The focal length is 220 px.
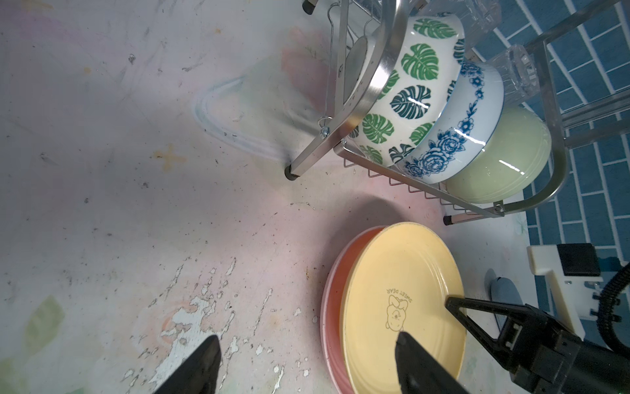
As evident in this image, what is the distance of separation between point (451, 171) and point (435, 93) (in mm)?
86

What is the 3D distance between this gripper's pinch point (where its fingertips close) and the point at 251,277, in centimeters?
13.3

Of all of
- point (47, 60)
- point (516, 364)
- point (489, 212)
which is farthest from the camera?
point (489, 212)

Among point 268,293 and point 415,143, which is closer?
point 415,143

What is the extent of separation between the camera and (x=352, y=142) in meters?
0.212

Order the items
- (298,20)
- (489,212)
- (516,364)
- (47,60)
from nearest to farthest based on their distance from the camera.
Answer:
(47,60)
(516,364)
(298,20)
(489,212)

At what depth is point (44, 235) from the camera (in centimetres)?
15.2

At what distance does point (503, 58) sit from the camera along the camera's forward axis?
288 millimetres

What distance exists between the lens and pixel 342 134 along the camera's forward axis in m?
0.172

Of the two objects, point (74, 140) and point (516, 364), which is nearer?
point (74, 140)

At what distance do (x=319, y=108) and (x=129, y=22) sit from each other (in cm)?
19.9

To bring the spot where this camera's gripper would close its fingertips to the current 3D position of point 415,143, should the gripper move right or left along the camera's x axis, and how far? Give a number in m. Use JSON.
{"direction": "right", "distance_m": 0.087}

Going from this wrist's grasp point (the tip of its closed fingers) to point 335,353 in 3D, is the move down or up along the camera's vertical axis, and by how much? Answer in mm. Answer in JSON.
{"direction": "down", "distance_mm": 74}

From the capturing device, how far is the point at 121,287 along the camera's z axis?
0.552 feet

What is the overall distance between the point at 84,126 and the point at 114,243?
88mm

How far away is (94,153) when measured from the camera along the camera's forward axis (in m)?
0.172

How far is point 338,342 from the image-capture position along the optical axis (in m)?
0.215

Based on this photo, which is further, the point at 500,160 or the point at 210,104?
the point at 500,160

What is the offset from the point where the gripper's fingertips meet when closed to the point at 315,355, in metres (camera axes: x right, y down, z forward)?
(0.011, 0.089, 0.144)

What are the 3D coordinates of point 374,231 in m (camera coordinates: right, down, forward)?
(0.079, 0.018, 0.257)

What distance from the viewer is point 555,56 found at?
1.507ft

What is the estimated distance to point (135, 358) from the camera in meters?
0.166

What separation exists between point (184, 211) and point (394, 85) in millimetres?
195

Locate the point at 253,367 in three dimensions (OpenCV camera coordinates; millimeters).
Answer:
(-49, 132, 205)

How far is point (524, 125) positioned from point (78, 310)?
1.413ft

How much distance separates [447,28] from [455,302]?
0.271 meters

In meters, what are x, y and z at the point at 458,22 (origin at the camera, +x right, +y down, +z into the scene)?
(0.109, -0.129, 0.159)
